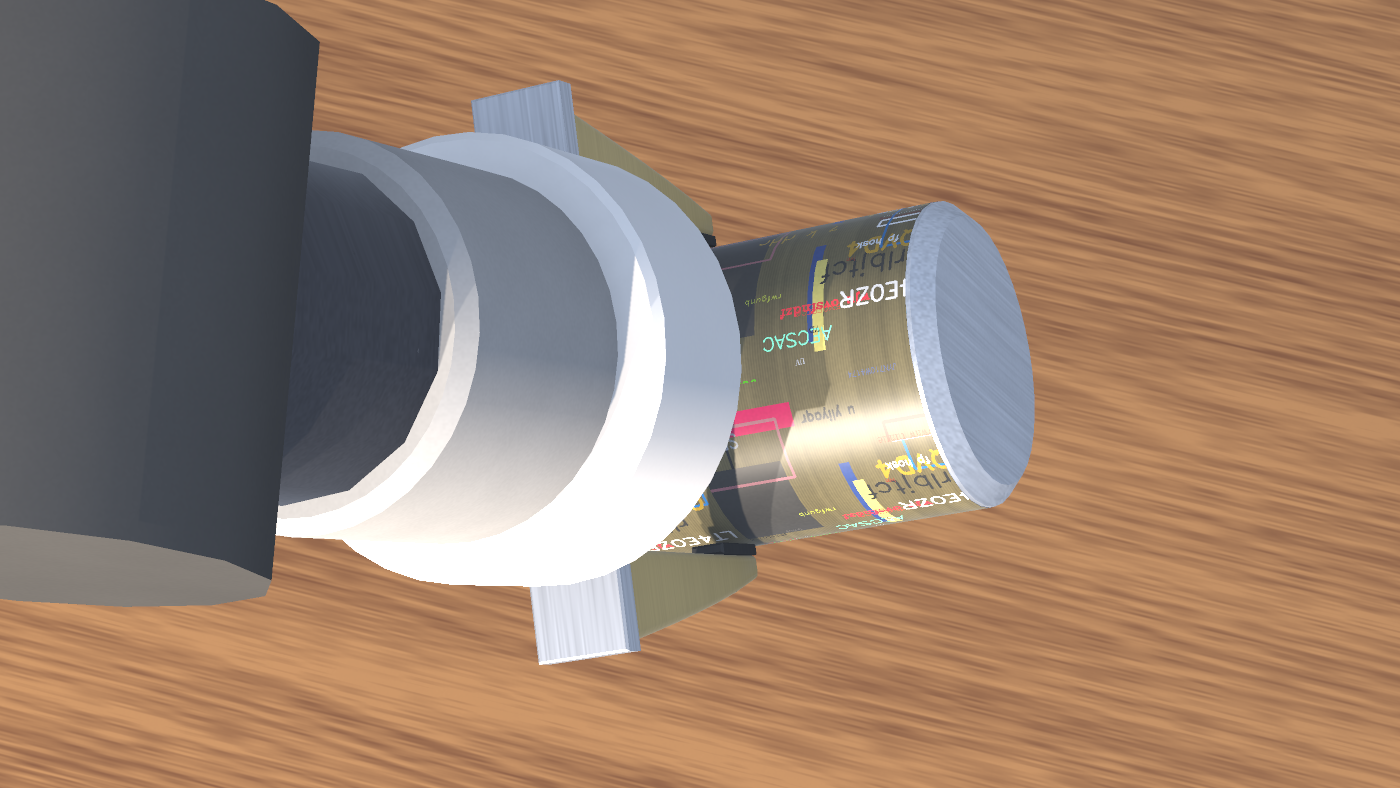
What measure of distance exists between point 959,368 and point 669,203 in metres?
0.084

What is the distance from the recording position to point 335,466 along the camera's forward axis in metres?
0.529

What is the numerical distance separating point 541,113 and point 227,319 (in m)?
0.185

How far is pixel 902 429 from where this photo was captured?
664 millimetres

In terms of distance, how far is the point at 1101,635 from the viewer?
0.868 metres

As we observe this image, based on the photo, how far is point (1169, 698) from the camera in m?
0.864

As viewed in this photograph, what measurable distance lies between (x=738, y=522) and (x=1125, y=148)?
0.823 ft

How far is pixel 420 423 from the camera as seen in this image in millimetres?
537

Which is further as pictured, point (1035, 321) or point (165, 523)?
point (1035, 321)

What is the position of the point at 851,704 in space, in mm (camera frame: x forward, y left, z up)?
(866, -41, -83)

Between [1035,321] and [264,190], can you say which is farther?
[1035,321]

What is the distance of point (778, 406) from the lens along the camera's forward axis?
0.672 metres

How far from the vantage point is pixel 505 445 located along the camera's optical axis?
555 millimetres

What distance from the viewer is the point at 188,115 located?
1.511ft

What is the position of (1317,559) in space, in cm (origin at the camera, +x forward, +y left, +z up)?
(87.0, -16.6, -4.4)

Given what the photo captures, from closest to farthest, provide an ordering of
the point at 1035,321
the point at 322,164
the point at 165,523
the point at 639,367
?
the point at 165,523 < the point at 322,164 < the point at 639,367 < the point at 1035,321

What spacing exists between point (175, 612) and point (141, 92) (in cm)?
43.6

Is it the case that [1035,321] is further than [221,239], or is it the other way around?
[1035,321]

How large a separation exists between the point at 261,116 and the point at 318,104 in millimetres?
439

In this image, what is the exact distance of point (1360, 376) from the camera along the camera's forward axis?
2.889 ft

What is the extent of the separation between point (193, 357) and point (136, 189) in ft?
0.082

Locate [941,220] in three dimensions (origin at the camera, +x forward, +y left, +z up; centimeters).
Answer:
(67.9, -5.1, 3.6)

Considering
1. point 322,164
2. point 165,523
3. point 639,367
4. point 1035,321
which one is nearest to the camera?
point 165,523
